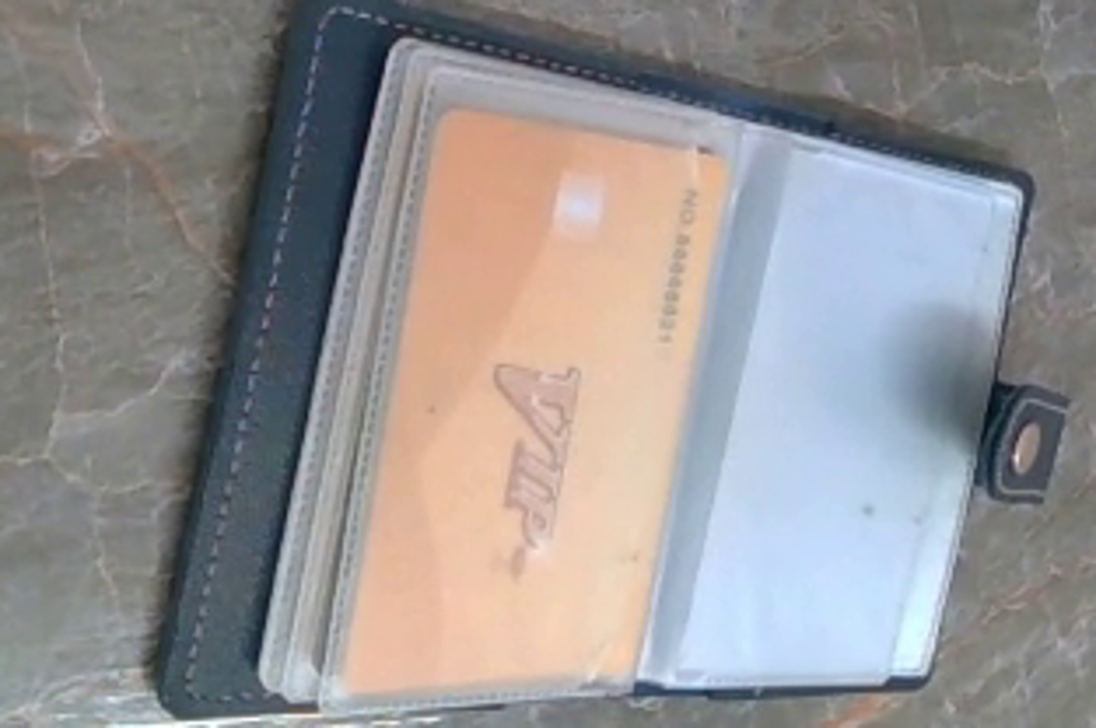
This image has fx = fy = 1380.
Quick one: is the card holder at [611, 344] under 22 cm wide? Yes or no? yes
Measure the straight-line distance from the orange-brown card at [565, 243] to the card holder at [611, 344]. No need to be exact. About 2 cm, straight-line.
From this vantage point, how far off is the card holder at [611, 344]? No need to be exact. Roughly 21 cm.
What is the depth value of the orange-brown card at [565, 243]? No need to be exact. Close to 21 cm.
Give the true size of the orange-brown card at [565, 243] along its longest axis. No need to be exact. Approximately 9 cm.
